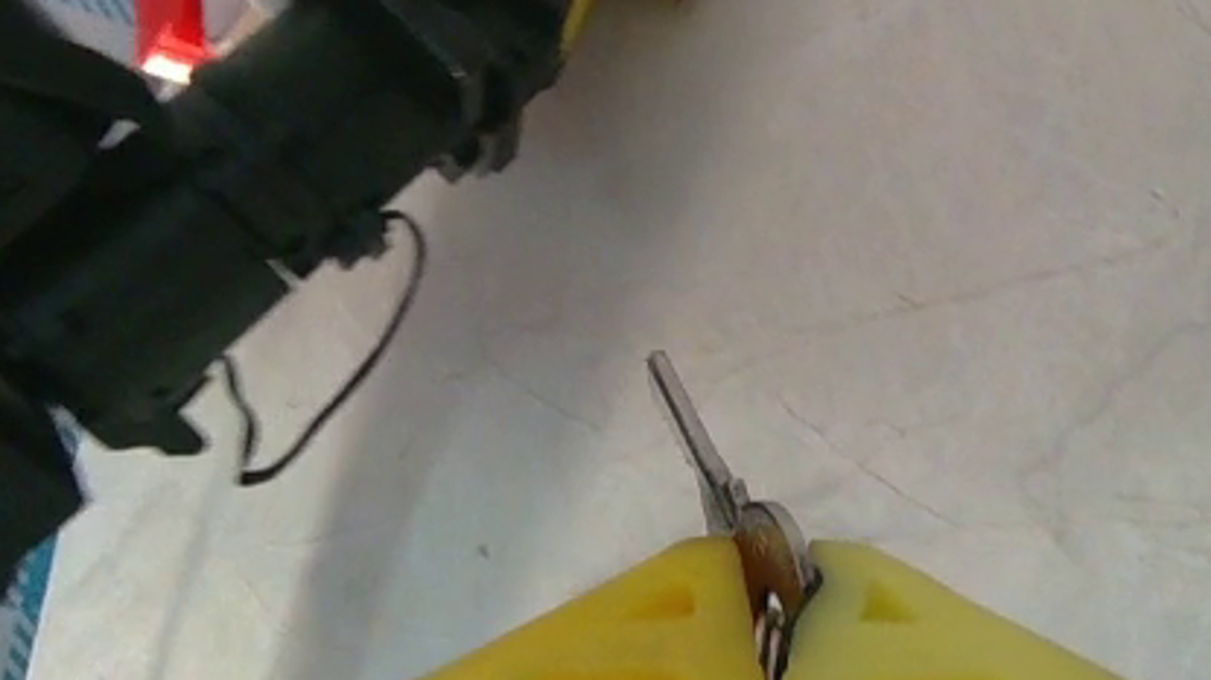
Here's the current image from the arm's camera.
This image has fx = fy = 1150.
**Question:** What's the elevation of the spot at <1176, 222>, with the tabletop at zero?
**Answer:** 0.0 cm

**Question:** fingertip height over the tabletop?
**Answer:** 14.9 cm

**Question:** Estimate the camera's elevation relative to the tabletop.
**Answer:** 22.3 cm

